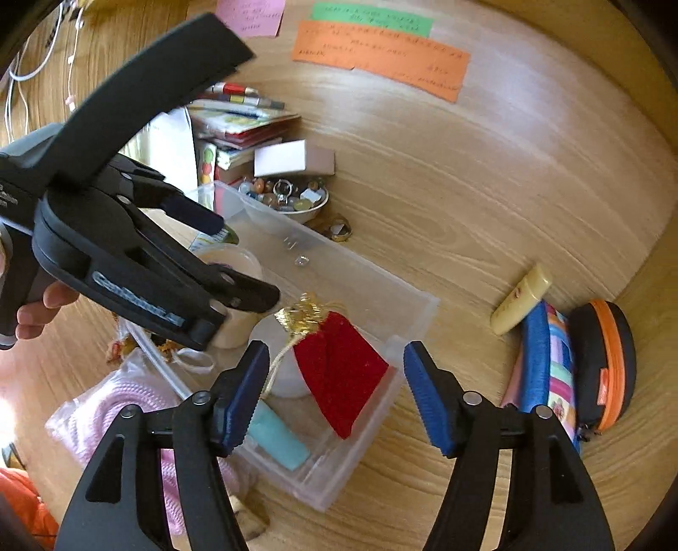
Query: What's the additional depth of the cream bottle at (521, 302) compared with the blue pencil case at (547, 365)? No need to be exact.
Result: Depth difference is 6 centimetres.
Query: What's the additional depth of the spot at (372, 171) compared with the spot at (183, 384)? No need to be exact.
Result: Depth difference is 19 centimetres.
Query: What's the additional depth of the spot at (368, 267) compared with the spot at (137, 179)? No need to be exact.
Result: Depth difference is 9 centimetres.
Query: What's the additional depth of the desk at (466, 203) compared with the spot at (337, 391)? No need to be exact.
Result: Depth difference is 11 centimetres.
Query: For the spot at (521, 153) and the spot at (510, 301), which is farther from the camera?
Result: The spot at (510, 301) sits farther back.
